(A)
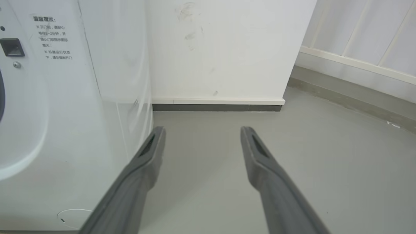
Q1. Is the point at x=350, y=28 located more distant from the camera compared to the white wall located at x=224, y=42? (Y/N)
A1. Y

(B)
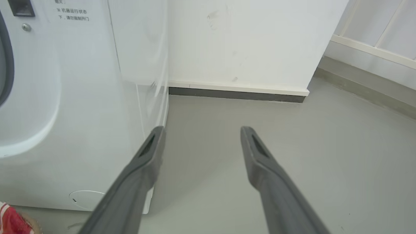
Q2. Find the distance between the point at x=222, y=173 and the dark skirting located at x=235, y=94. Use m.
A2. My estimate is 0.46 m.

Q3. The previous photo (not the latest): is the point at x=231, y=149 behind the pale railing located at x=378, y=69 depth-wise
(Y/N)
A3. N

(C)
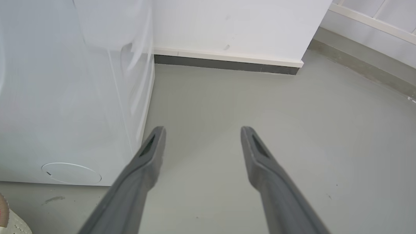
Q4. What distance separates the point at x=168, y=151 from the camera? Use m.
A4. 0.57 m from the camera.

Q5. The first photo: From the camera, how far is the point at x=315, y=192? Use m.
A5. Around 0.66 m.

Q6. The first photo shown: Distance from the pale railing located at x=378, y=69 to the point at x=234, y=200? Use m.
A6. About 1.31 m, straight-line.

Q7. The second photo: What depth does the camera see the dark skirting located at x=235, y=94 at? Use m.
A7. Depth: 0.96 m.

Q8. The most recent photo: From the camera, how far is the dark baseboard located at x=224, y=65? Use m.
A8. That's 0.90 m.

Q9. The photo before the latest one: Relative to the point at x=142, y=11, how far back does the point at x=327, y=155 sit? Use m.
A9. By about 0.42 m.

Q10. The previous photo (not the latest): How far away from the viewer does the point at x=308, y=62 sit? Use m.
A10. Estimated at 0.87 m.

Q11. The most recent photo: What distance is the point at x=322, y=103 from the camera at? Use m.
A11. Roughly 0.83 m from the viewpoint.

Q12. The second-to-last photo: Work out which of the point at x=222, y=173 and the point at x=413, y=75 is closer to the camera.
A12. The point at x=222, y=173 is nearer.

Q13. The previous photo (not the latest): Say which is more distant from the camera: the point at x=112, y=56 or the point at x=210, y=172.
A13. The point at x=210, y=172 is deeper.

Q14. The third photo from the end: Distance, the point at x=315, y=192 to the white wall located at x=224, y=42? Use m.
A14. Estimated: 0.68 m.

